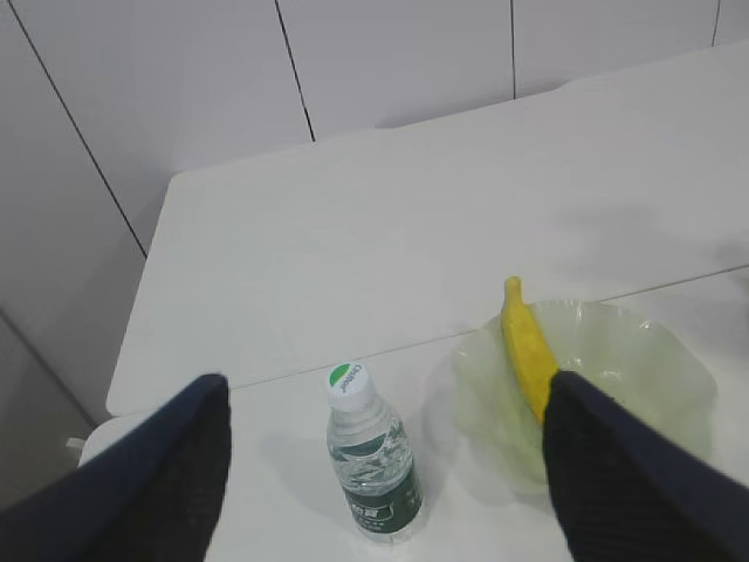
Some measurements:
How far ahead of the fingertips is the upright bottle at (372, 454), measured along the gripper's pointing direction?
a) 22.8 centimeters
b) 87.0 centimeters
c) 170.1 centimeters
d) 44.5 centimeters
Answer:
a
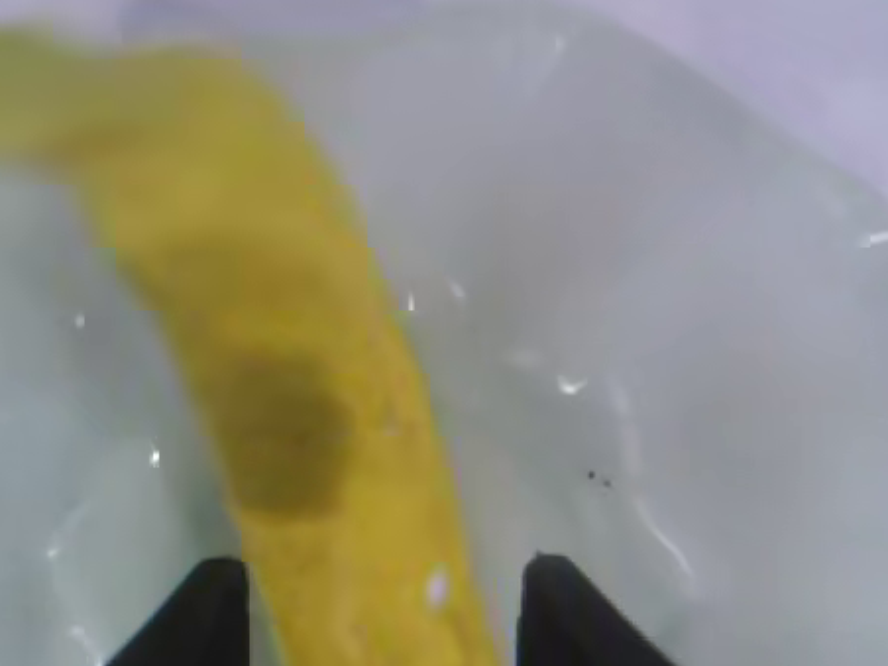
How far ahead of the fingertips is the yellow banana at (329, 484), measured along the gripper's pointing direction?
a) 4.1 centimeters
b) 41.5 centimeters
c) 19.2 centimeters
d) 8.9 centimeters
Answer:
a
